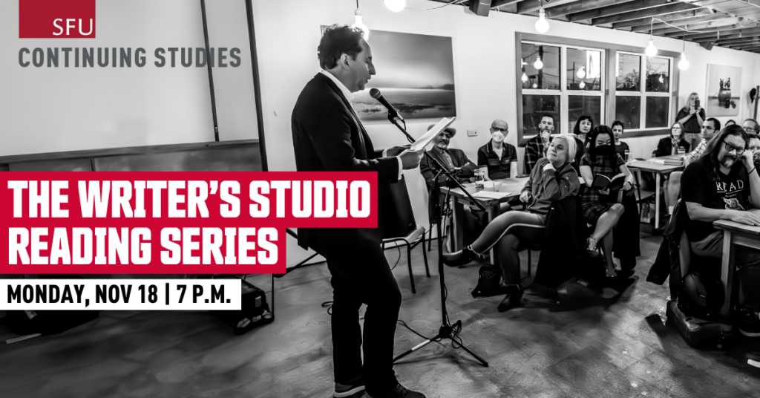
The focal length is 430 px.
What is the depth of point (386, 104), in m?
1.74
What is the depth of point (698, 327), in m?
2.27
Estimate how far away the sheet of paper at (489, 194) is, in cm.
340.8
